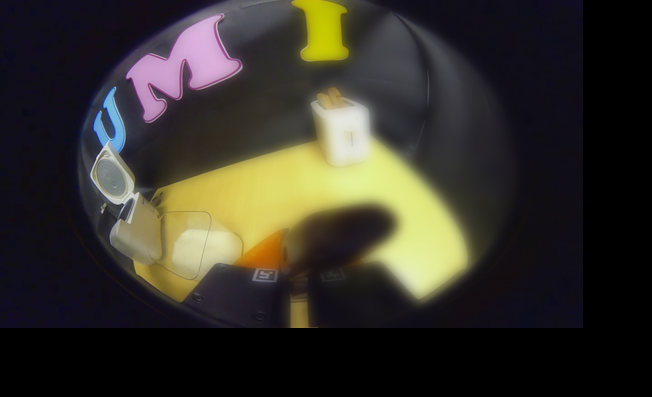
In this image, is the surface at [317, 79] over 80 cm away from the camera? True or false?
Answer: false
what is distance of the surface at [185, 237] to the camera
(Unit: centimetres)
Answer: 26.3
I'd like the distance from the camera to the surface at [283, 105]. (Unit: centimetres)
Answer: 40.3
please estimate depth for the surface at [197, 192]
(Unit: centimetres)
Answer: 46.0
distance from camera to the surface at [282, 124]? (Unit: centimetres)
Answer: 45.3
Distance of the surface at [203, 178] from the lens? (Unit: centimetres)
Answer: 52.8
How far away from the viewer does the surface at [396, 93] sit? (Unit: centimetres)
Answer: 35.2
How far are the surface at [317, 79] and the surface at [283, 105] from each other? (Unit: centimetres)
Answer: 14.4
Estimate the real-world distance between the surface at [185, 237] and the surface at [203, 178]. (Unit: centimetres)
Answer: 32.2
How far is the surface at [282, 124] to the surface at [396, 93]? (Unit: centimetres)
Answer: 43.8
